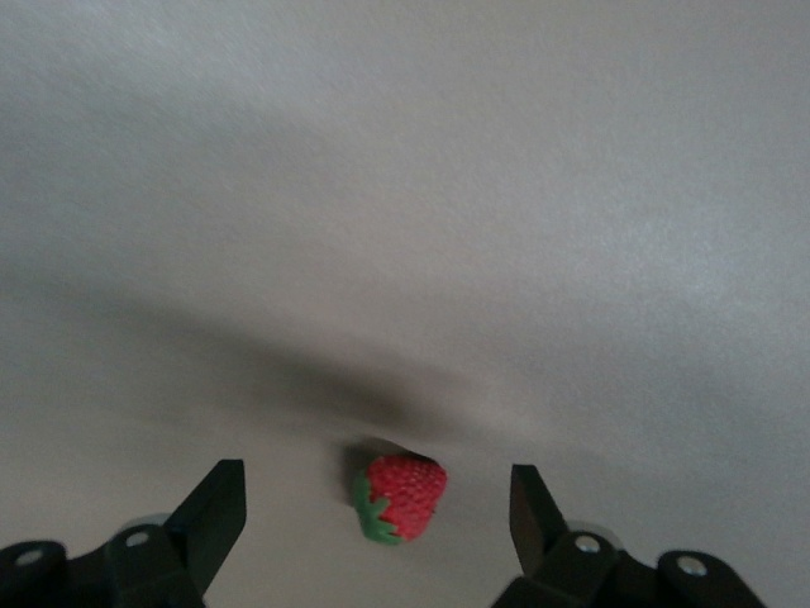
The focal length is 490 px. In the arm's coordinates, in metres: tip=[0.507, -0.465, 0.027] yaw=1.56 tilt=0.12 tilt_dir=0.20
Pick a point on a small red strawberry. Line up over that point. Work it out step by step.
Small red strawberry: at (400, 488)
Going straight down, the gripper lands at: (379, 477)
Error right in the image ≈ 0.007 m
Error up in the image ≈ -0.004 m
Image right, in the arm's axes = (cos(yaw), sin(yaw)) = (cos(1.56), sin(1.56)) = (0.011, 1.000)
Image up, in the arm's axes = (-sin(yaw), cos(yaw)) = (-1.000, 0.011)
Move = error right * image right + error up * image up = 0.007 * (0.011, 1.000) + (-0.004) * (-1.000, 0.011) = (0.004, 0.007) m
Target = tip + move = (0.507, -0.465) + (0.004, 0.007) = (0.511, -0.458) m
Distance to move = sqrt(0.004^2 + 0.007^2) = 0.008 m
Lined up to begin with (within 0.02 m)? 0.008 < 0.02, so yes
